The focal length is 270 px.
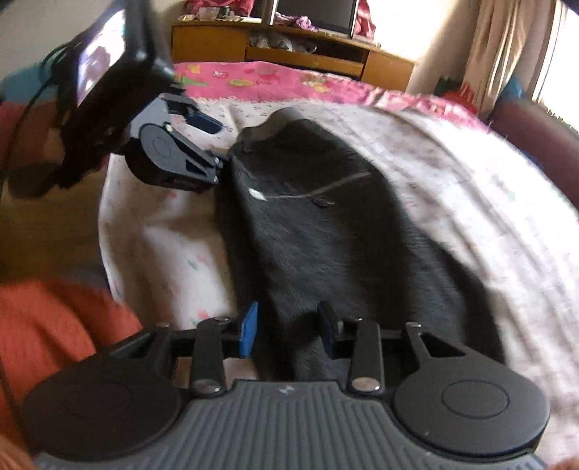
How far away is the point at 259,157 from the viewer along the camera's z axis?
0.268 m

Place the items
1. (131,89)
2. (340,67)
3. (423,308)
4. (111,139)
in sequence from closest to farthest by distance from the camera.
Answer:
(131,89) → (111,139) → (423,308) → (340,67)

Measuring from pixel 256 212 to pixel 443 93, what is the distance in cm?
264.3

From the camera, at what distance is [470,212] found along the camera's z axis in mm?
327

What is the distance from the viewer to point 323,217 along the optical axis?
0.667 feet

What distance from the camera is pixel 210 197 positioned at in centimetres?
23.6

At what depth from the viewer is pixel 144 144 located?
0.144 meters

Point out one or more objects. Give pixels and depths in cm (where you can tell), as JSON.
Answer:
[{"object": "pink flowered bedspread", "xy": [275, 81], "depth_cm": 61.1}, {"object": "dark monitor", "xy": [315, 15], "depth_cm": 116.5}, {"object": "white flowered sheet", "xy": [470, 202], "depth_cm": 35.1}, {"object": "dark red chair", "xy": [536, 127]}, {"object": "wooden cabinet", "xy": [290, 43], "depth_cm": 104.1}]

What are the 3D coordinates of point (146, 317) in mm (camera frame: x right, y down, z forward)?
(-92, 48, 152)

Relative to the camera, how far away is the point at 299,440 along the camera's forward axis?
39 millimetres

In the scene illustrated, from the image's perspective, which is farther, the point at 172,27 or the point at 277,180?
the point at 172,27

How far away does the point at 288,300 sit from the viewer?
0.145 meters

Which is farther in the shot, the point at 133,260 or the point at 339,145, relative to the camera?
the point at 339,145

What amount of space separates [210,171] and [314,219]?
0.096m

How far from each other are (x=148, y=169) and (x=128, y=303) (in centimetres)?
9.0

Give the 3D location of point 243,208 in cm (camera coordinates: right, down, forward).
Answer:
(-3.5, -2.7, 20.5)

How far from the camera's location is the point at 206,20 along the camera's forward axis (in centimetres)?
84.1

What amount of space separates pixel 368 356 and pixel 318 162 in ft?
0.702
